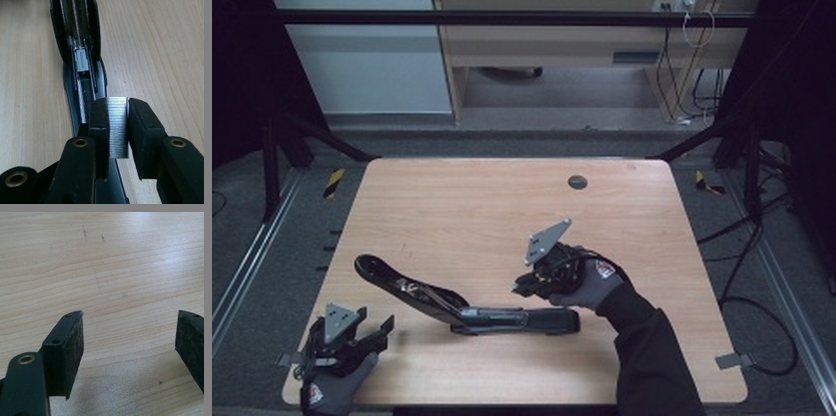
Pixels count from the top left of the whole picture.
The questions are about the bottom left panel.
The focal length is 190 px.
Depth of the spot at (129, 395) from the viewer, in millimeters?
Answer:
119 millimeters
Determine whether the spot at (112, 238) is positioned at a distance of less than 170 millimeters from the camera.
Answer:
No
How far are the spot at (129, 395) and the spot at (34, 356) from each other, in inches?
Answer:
3.0 inches
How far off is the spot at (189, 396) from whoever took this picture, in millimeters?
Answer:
116 millimeters
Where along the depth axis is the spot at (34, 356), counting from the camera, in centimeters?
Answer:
6.9 centimeters
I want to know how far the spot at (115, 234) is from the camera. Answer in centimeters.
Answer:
23.8 centimeters
